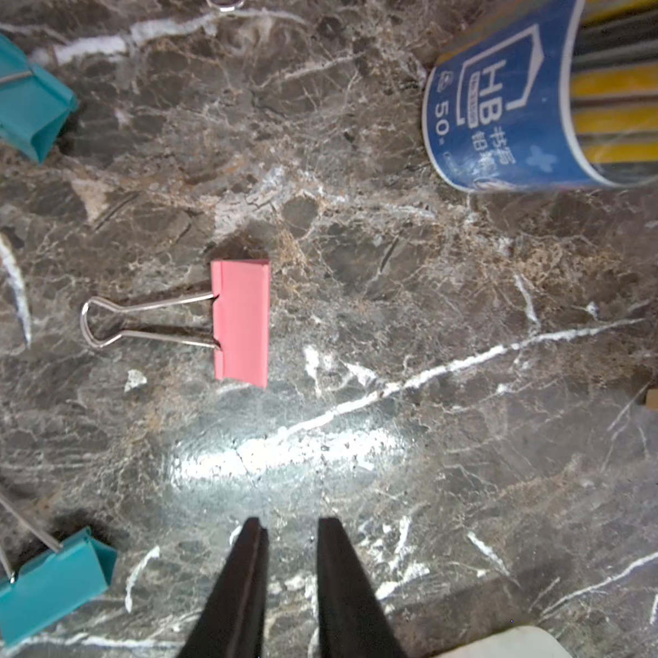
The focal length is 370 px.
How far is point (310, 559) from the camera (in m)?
0.223
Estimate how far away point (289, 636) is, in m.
0.237
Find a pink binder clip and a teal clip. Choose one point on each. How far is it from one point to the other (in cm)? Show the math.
Pink binder clip: pixel (237, 344), depth ≈ 16.9 cm
Teal clip: pixel (65, 577), depth ≈ 17.0 cm
Difference across the image ≈ 12.9 cm
Depth difference = 17.0 - 16.9 = 0.1 cm
Straight-line distance = sqrt(difference across the image^2 + depth difference^2) = sqrt(12.9^2 + 0.1^2) = 12.9 cm
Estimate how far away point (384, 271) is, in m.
0.183
